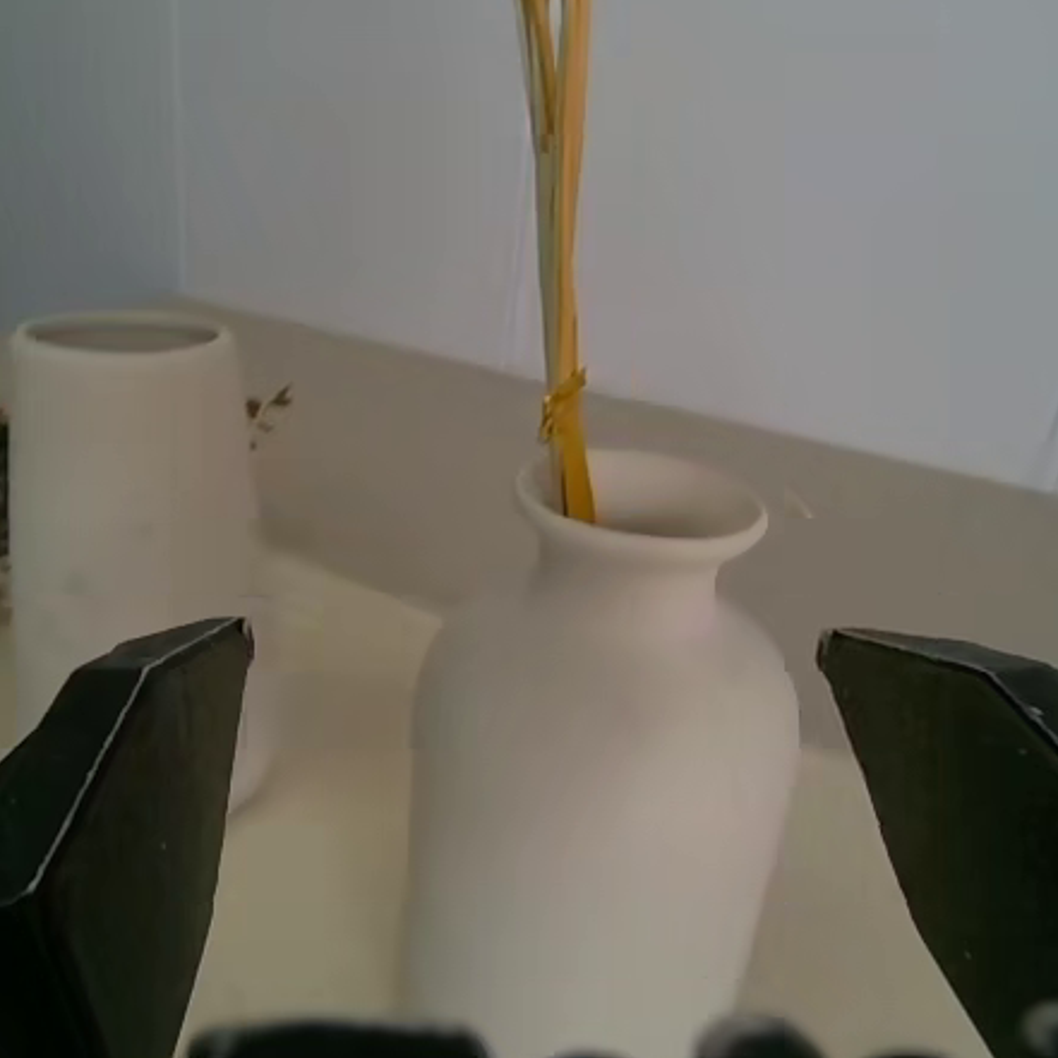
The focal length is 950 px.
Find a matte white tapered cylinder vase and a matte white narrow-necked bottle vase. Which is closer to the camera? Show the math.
Matte white tapered cylinder vase: pixel (133, 521), depth: about 24.4 cm
Matte white narrow-necked bottle vase: pixel (600, 771), depth: about 17.0 cm
Compare the depths: 17.0 < 24.4
Answer: matte white narrow-necked bottle vase
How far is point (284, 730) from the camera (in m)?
0.340
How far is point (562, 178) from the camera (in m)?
0.156
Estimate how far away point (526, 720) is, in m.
0.174
